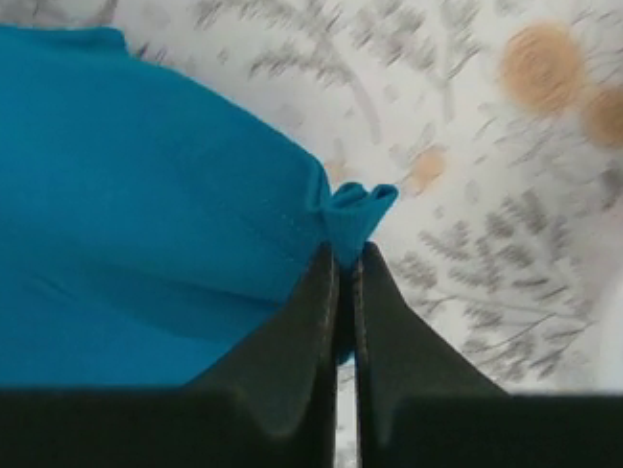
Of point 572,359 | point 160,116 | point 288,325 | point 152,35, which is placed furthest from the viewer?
point 572,359

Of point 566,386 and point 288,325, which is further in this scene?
point 566,386

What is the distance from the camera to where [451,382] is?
0.268 ft

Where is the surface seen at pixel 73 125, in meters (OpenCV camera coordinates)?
(-0.065, -0.030, 0.209)

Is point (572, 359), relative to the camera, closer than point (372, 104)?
No

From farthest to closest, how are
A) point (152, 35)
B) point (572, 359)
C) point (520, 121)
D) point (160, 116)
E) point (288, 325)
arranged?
point (572, 359), point (520, 121), point (152, 35), point (160, 116), point (288, 325)

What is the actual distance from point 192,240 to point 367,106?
0.425ft

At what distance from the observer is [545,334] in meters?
0.35

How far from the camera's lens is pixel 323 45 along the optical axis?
12.03 inches

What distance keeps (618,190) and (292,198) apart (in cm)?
19.5

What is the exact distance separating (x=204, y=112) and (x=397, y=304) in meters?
0.12

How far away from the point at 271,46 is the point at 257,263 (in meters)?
0.12

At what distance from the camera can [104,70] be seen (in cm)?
20.7

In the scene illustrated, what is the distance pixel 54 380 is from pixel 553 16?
241 millimetres

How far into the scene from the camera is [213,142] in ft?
0.68

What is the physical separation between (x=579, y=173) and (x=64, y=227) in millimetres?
226

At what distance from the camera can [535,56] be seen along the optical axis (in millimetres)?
317

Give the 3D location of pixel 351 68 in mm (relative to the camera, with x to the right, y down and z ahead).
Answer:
(17, -69, 309)

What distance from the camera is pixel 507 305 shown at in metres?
0.34

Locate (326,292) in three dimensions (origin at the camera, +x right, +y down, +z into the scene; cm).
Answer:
(0.2, 0.9, 11.5)

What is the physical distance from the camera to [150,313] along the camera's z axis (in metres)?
0.22

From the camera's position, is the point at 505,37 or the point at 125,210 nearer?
the point at 125,210

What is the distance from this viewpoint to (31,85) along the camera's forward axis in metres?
0.21
